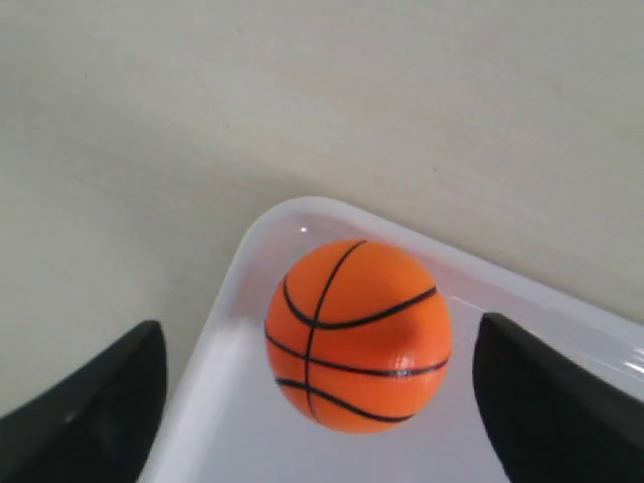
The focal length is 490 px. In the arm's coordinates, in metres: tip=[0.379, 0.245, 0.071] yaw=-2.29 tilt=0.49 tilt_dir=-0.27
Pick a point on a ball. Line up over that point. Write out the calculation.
Ball: pixel (356, 327)
Going straight down, the gripper lands at: (329, 343)
Offset right in the picture: about 0.008 m
Offset up in the picture: about 0.004 m
Picture right, in the arm's axes = (cos(yaw), sin(yaw)) = (cos(-2.29), sin(-2.29)) = (-0.659, -0.752)
Picture up, in the arm's axes = (-sin(yaw), cos(yaw)) = (0.752, -0.659)
Move = offset right * picture right + offset up * picture up = 0.008 * (-0.659, -0.752) + 0.004 * (0.752, -0.659) = (-0.002, -0.009) m
New position = tip + move = (0.379, 0.245) + (-0.002, -0.009) = (0.377, 0.236) m
Length of the move = sqrt((-0.002)^2 + (-0.009)^2) = 0.009 m
Lined up before the move (within 0.02 m)? 0.009 < 0.02, so yes
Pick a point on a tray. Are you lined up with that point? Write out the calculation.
Tray: pixel (231, 430)
Going straight down, the gripper lands at: (329, 343)
Offset right in the picture: about -0.051 m
Offset up in the picture: about -0.046 m
Picture right, in the arm's axes = (cos(yaw), sin(yaw)) = (cos(-2.29), sin(-2.29)) = (-0.659, -0.752)
Picture up, in the arm's axes = (-sin(yaw), cos(yaw)) = (0.752, -0.659)
Move = offset right * picture right + offset up * picture up = -0.051 * (-0.659, -0.752) + (-0.046) * (0.752, -0.659) = (-0.001, 0.069) m
New position = tip + move = (0.379, 0.245) + (-0.001, 0.069) = (0.378, 0.314) m
Length of the move = sqrt((-0.001)^2 + 0.069^2) = 0.069 m
Lined up (within 0.02 m)? 0.069 >= 0.02, so no
